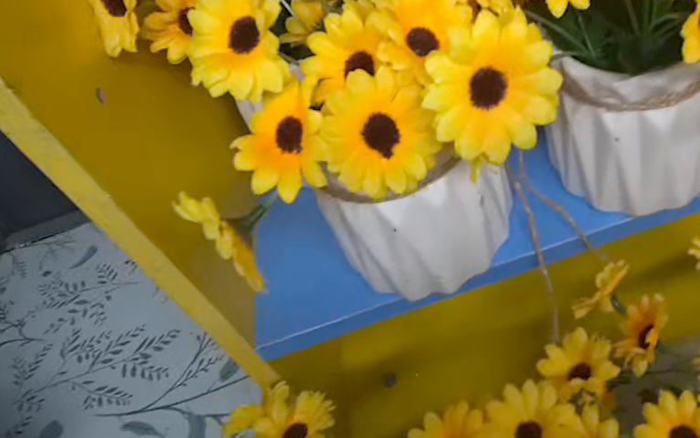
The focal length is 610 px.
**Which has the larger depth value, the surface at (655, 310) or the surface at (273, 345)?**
The surface at (273, 345)

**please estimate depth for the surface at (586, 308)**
Around 299 mm

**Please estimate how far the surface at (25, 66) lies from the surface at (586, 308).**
Around 253 mm

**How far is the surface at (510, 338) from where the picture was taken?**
Around 407 mm

